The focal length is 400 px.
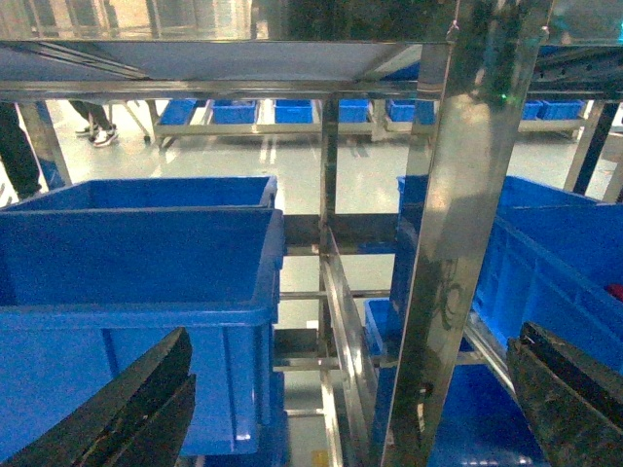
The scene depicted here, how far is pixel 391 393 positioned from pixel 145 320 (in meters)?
0.197

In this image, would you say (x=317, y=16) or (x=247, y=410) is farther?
(x=247, y=410)

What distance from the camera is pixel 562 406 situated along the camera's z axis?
0.081 m

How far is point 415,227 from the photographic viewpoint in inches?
7.94

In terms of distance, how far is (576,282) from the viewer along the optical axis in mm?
385

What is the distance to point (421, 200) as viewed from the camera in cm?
19.1

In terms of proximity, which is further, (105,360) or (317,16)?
(105,360)

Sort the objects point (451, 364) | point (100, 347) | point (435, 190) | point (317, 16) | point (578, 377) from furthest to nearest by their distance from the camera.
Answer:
point (100, 347) > point (451, 364) > point (435, 190) > point (317, 16) > point (578, 377)

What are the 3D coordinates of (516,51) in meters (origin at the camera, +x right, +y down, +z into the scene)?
(0.077, -0.076, 0.154)

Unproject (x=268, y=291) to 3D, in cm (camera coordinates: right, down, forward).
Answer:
(-4.7, 4.3, 35.1)

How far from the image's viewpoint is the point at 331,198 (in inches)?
39.11

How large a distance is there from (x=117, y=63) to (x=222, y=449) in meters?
0.354

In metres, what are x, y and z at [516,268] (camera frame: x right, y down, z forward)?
(0.249, 0.031, 0.500)

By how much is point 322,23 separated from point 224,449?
383mm

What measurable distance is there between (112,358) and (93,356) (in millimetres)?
16

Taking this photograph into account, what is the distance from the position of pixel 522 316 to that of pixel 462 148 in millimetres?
400

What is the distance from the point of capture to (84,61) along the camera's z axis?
0.272 meters

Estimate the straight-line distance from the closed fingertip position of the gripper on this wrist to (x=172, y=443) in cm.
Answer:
5.0

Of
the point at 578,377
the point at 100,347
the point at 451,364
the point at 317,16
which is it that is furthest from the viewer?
the point at 100,347

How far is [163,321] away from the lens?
31.2cm

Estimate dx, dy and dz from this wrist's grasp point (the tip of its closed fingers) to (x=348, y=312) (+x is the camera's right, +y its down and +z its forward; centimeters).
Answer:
(3.9, 9.5, 56.5)

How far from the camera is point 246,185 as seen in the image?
0.950m

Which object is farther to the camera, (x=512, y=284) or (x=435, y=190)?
(x=512, y=284)

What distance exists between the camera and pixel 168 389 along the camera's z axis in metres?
0.089

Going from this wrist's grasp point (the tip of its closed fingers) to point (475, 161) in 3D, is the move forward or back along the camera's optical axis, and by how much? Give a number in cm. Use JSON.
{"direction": "forward", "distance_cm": 7.8}

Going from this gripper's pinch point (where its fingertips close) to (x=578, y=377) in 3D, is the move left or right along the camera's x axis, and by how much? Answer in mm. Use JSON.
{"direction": "right", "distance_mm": 44}

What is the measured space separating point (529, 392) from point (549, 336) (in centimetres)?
1.5
